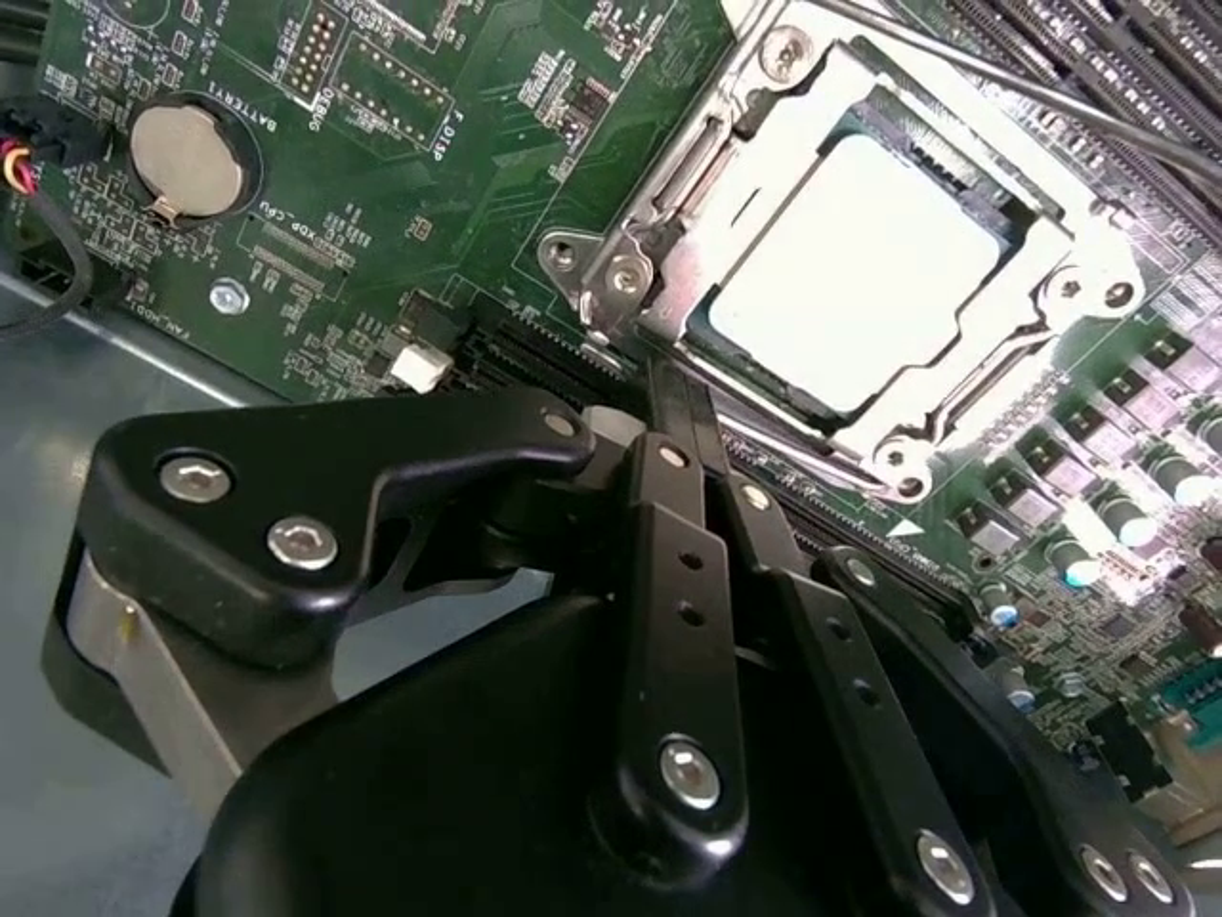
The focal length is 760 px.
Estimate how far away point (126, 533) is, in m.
0.067
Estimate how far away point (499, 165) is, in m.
0.140
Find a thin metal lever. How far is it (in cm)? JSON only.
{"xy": [993, 77], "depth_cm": 12.7}
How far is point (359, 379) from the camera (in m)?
0.165
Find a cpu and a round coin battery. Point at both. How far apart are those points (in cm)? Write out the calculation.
Cpu: at (862, 268), depth ~ 13.8 cm
Round coin battery: at (184, 153), depth ~ 13.5 cm
Difference in the image plane ~ 12.5 cm
Depth difference = 13.8 - 13.5 = 0.3 cm
Distance = sqrt(difference in the image plane**2 + depth difference**2) = sqrt(12.5**2 + 0.3**2) = 12.5 cm
